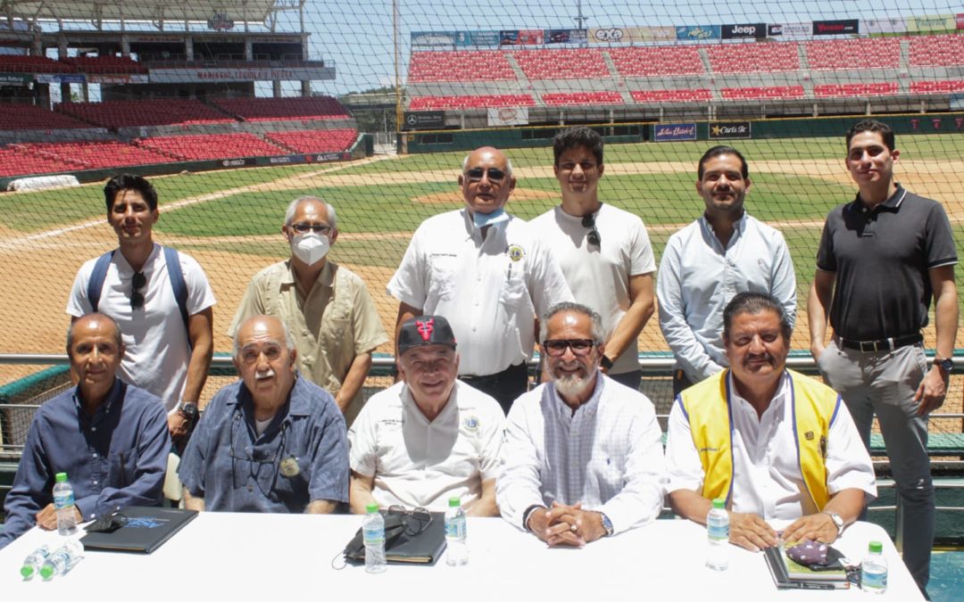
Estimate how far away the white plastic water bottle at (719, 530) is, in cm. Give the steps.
Endpoints: (717, 498), (717, 571)
True size ≈ 22.5 cm
Size in the image = 571 − 498 = 73 px
Focal length ≈ 830 px
Depth = focal length × true size ÷ size in the image = 830 × 22.5 ÷ 73 = 255.8 cm
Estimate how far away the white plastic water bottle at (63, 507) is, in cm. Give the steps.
Endpoints: (60, 472), (69, 535)
True size ≈ 22.1 cm
Size in the image = √((69 − 60)² + (535 − 472)²) = 64 px
Depth = focal length × true size ÷ size in the image = 830 × 22.1 ÷ 64 = 286.6 cm
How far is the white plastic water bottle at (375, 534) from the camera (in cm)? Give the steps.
Endpoints: (371, 503), (375, 573)
True size ≈ 21.5 cm
Size in the image = √((375 − 371)² + (573 − 503)²) = 70 px
Depth = focal length × true size ÷ size in the image = 830 × 21.5 ÷ 70 = 254.9 cm
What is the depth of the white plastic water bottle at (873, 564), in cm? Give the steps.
Endpoints: (875, 540), (873, 593)
True size ≈ 14.9 cm
Size in the image = √((875 − 873)² + (593 − 540)²) = 53 px
Depth = focal length × true size ÷ size in the image = 830 × 14.9 ÷ 53 = 233.3 cm
